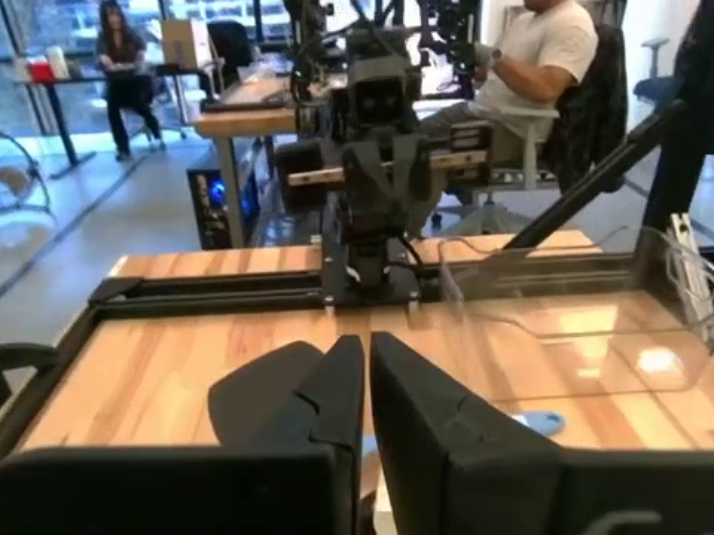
How far does the camera sit from the spot at <616, 381>? A rough figure will do. Spell it out. forty-nine centimetres
Which has more distance from the camera: the spot at <225, 119> or the spot at <369, 458>? the spot at <225, 119>
Depth to the spot at <262, 101>, please. A rough figure will do. Spell it out. one hundred eighty-seven centimetres
For the log: distance between the spot at <225, 119> and the spot at <11, 198>? A rough figure will do. Spell it out. two hundred fifty-two centimetres
I'd like to know the distance between the spot at <369, 458> and the spot at <262, 101>. A rough figure will do. Spell it out. one hundred seventy-one centimetres
